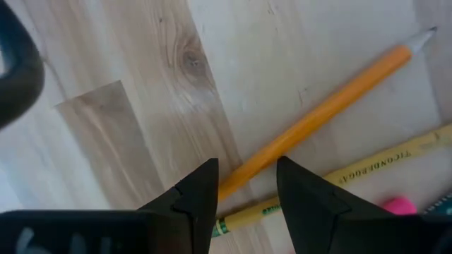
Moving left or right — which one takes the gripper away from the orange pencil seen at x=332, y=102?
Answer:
Left
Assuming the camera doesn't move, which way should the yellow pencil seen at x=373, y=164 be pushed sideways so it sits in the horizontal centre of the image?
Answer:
Left
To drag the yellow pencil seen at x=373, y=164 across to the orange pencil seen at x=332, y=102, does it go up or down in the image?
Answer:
Up
